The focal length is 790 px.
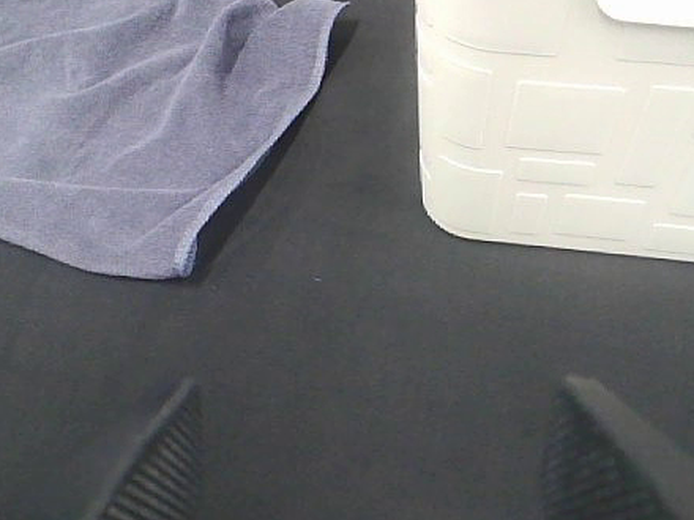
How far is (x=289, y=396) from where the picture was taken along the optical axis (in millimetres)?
403

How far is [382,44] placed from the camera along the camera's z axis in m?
0.571

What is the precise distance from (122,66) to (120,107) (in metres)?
0.041

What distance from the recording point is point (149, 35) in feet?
1.906

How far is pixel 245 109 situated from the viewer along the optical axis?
1.750 ft

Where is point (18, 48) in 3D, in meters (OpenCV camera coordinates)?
(-0.232, -0.150, 0.565)

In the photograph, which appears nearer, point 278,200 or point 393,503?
point 393,503

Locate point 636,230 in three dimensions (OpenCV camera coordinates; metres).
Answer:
(0.158, -0.016, 0.427)

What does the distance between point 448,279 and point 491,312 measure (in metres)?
0.031

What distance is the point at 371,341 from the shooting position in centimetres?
42.2

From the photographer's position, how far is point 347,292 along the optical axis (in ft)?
1.447

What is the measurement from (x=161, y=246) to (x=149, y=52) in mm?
187

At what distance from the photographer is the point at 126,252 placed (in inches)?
17.92

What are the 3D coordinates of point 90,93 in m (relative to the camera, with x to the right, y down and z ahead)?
(-0.171, -0.112, 0.533)

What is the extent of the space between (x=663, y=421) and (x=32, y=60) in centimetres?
47.2

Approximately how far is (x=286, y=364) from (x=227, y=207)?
0.117 meters

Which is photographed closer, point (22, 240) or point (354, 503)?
point (354, 503)

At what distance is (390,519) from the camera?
0.364m

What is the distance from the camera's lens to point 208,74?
542mm

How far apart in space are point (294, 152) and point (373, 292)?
121mm

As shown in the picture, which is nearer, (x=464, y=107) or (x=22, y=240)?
(x=464, y=107)
